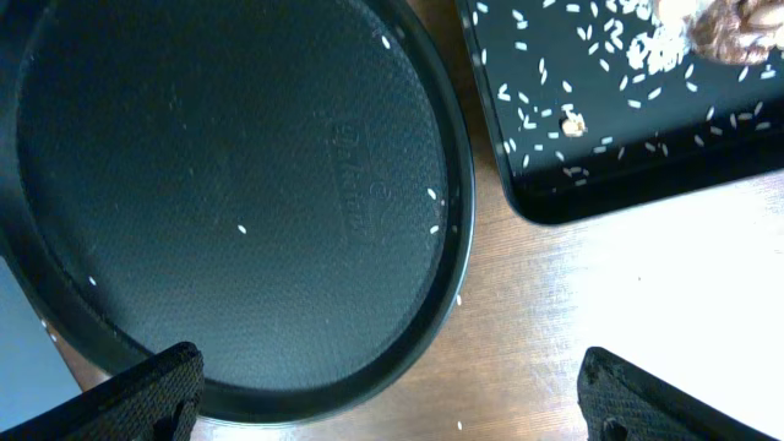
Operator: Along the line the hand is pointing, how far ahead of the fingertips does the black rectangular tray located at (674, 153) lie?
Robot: around 0.155 m
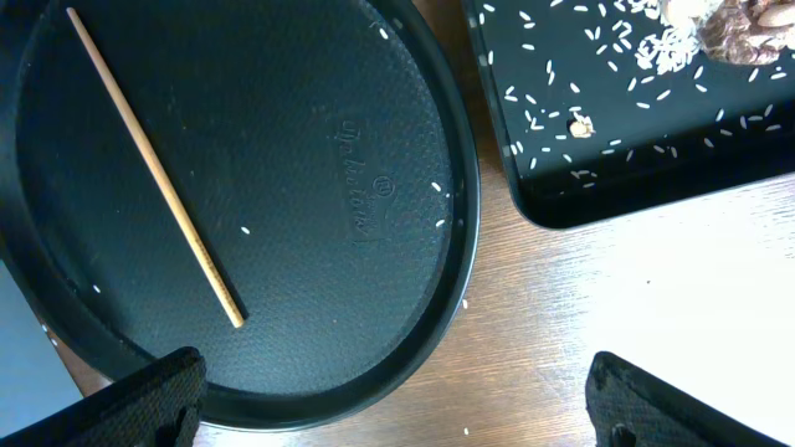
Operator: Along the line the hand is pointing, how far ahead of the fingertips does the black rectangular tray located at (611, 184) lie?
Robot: around 0.157 m
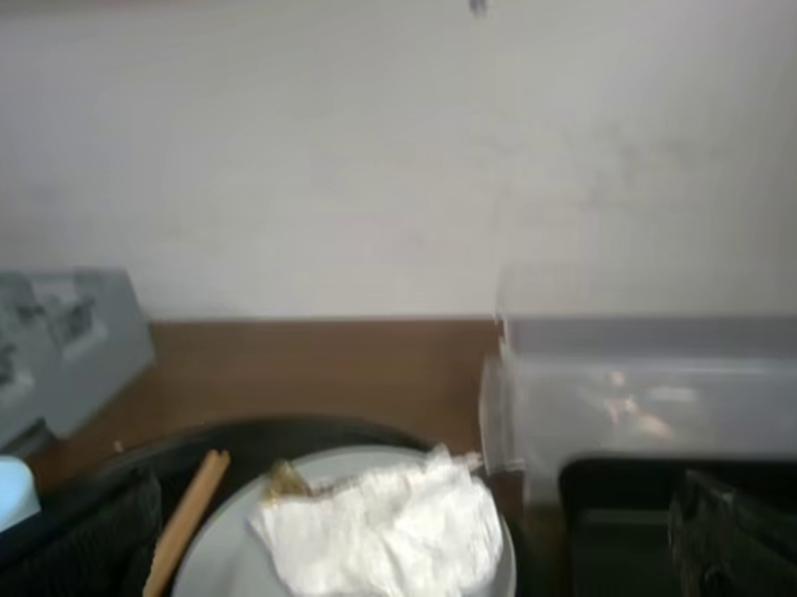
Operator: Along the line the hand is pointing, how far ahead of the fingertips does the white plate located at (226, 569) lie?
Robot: around 0.153 m
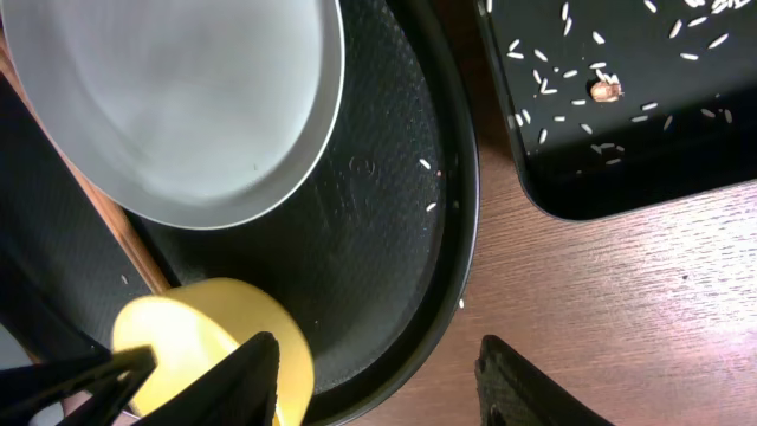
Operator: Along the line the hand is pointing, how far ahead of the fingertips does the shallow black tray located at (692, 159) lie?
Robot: around 0.094 m
